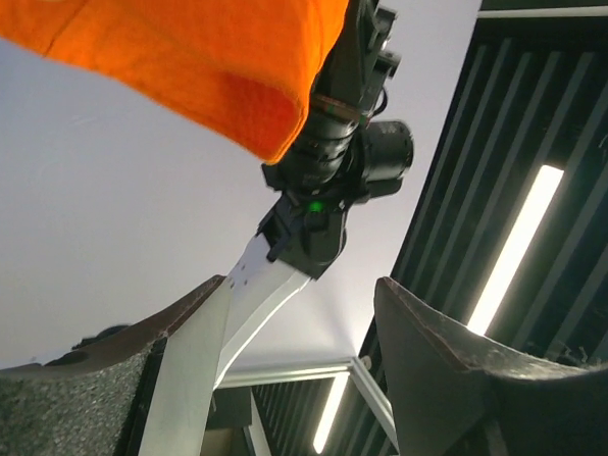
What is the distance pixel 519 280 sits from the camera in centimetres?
194.0

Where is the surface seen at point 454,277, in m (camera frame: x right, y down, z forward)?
(0.926, 0.308, 2.418)

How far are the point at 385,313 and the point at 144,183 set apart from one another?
611mm

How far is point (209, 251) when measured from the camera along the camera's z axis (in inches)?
29.60

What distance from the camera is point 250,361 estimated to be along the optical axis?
0.887 meters

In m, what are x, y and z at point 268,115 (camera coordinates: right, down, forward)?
(-0.015, -0.047, 0.166)

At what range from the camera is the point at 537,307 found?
6.049ft

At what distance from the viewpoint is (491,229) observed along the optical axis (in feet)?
7.084

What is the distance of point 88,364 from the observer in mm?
70

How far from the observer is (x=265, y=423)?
4.014 m

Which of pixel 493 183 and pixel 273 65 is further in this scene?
pixel 493 183

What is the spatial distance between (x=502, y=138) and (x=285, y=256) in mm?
2086

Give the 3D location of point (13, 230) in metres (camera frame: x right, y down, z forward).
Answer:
(-0.455, 0.003, 0.621)

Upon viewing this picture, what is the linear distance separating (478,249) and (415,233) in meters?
0.580

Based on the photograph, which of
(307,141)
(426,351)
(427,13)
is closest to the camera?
(426,351)

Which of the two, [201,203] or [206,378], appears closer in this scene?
[206,378]

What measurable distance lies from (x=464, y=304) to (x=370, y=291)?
1.634 meters

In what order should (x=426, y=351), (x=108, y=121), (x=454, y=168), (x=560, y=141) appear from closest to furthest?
(x=426, y=351) < (x=108, y=121) < (x=560, y=141) < (x=454, y=168)

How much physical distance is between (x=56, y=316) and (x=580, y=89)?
2.068 metres

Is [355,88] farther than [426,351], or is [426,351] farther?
[355,88]

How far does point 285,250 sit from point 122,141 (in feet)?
1.321

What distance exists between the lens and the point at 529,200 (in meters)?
1.908

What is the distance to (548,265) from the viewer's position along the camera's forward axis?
71.20 inches
